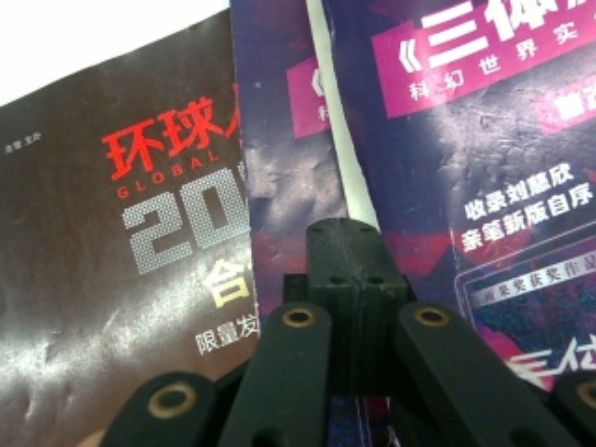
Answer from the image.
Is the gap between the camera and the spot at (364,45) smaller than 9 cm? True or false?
false
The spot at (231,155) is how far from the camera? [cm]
13.1
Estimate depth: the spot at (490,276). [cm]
10.7
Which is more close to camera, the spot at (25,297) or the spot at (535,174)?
spot at (535,174)
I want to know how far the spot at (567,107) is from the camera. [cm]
10.7
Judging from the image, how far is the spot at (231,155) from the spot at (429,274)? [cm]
7.1
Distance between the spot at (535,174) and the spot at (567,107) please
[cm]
2.0
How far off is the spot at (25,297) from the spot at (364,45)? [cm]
13.4
